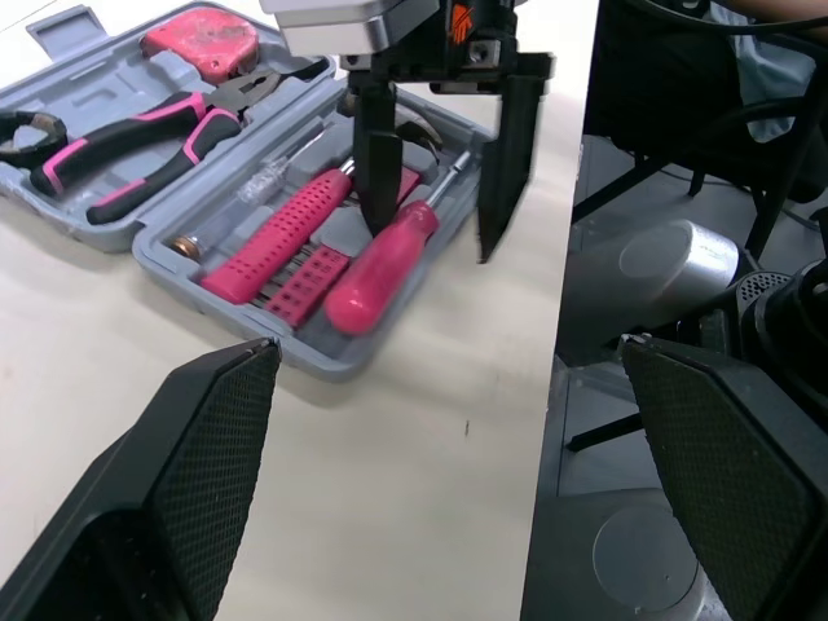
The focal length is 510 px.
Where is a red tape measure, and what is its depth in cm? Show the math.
Pixel: (202, 32)
Edge pixels: (162, 23), (255, 62)
Size in pixels = √((255 - 162)² + (62 - 23)²) = 101 px
True size ≈ 6.2 cm
Depth = focal length · true size / size in pixels = 510 · 6.2 / 101 = 31.3 cm
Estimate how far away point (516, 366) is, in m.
0.246
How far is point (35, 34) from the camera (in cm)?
28.1
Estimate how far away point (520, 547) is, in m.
0.198
